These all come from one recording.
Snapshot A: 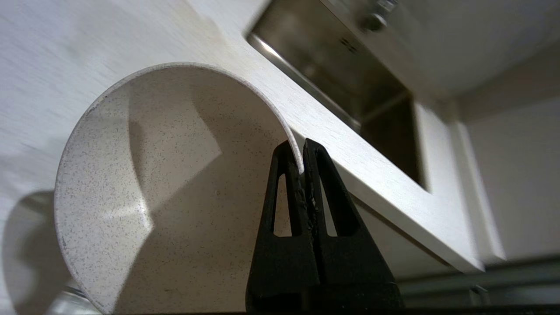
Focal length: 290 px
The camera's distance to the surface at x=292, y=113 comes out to 43.0 cm.
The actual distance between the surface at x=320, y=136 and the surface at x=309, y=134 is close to 2.1 cm.
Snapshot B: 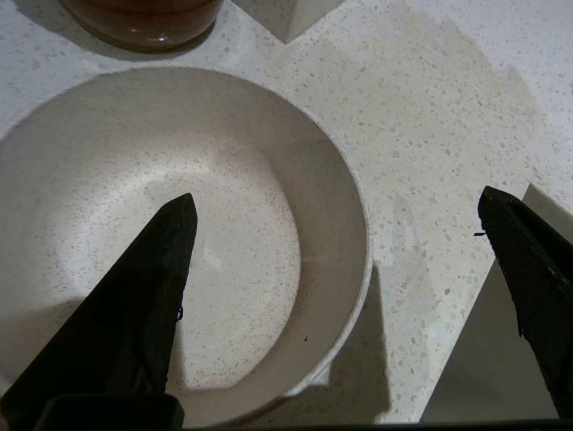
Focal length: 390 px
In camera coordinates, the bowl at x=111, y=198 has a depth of 17.7 cm.
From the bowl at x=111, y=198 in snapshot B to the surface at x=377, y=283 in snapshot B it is 13.0 cm.
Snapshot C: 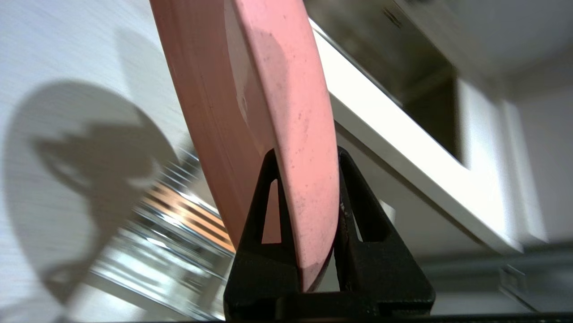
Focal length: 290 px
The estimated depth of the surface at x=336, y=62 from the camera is 48.8 cm.
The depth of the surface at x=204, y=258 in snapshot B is 18.0 cm.
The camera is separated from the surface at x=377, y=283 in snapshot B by 19.1 cm.
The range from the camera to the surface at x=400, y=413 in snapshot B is 17.1 cm.
